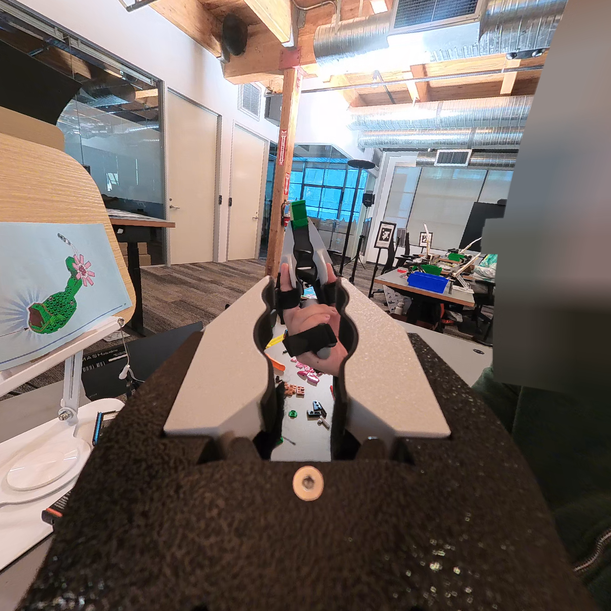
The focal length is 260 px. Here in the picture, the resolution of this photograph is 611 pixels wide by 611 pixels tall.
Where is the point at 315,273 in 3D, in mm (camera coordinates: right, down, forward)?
(13, -40, 326)

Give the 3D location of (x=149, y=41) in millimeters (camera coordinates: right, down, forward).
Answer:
(-1869, -3164, 3076)

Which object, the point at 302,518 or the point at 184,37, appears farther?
the point at 184,37

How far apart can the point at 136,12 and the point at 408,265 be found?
4.140 metres

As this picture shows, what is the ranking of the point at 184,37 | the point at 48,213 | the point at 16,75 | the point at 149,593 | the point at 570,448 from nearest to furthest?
the point at 149,593, the point at 570,448, the point at 48,213, the point at 16,75, the point at 184,37

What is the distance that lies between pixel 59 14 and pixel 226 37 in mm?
1836

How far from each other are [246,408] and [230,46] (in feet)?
16.700

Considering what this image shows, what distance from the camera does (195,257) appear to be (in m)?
4.538

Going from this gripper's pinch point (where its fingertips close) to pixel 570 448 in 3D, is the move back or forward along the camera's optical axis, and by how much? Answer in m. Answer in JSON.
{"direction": "forward", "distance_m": 0.097}

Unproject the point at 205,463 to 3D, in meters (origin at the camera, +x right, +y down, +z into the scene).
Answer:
(-0.022, 0.035, 0.056)

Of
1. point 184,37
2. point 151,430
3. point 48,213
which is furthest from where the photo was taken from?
point 184,37

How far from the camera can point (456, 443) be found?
6.0cm

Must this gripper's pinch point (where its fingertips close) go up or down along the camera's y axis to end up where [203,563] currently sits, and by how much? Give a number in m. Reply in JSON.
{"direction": "down", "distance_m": 0.056}

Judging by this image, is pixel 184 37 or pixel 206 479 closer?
pixel 206 479

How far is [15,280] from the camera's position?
0.239 meters

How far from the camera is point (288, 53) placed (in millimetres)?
3364

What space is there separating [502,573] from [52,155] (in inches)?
19.21

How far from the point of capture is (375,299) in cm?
402.5

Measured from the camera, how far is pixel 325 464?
0.053m

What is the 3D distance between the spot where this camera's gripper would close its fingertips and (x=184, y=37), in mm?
5010

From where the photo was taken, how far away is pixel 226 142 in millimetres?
4323

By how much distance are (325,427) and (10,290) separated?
1.448ft

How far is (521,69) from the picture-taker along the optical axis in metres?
2.862

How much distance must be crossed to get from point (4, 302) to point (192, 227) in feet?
15.033

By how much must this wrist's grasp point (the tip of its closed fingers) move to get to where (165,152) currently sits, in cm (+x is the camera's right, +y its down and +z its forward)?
(-192.7, -208.2, 336.4)

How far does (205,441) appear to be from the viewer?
0.060 m

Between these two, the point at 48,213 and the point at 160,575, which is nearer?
the point at 160,575
